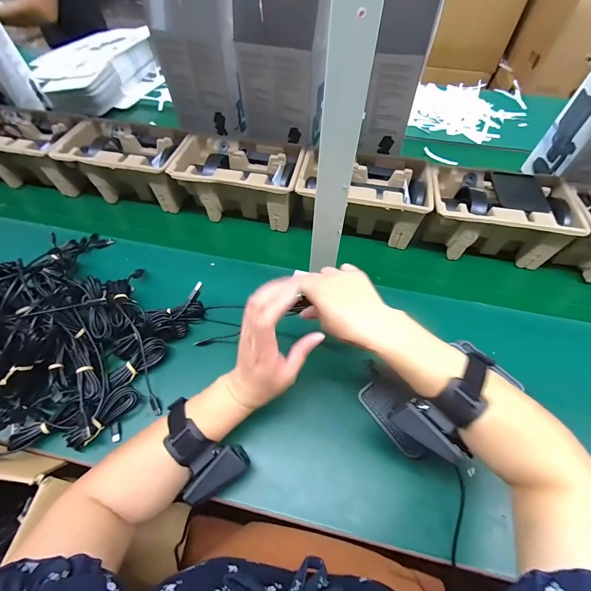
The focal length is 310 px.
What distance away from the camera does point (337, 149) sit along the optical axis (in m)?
0.305

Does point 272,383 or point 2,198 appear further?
point 2,198

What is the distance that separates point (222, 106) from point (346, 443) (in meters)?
0.711

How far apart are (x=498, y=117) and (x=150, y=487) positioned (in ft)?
3.762

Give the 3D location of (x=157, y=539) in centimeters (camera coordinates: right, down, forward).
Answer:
(-18.5, 32.6, 41.5)

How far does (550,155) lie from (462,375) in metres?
0.652

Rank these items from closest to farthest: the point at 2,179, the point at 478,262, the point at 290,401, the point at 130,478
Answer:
the point at 130,478
the point at 290,401
the point at 478,262
the point at 2,179

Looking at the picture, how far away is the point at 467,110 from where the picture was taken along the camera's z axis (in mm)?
880

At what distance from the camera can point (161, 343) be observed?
0.440m

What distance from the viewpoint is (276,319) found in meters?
0.294

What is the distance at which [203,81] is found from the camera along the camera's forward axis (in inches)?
25.44

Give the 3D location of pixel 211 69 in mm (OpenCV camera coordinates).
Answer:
(-170, -459, 629)

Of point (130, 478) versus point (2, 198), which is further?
point (2, 198)

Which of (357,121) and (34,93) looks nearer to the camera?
(357,121)

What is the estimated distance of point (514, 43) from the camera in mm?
1477

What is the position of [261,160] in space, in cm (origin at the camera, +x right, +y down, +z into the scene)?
(-6.7, -26.8, 61.4)

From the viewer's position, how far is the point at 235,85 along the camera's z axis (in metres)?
0.656

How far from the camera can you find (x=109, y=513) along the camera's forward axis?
0.298m

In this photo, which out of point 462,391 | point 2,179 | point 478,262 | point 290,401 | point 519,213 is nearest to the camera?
point 462,391

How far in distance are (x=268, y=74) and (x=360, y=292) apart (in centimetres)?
49.8

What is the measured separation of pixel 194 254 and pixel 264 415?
0.965 ft

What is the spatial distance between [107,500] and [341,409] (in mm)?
287

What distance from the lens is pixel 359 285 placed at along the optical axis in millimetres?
345
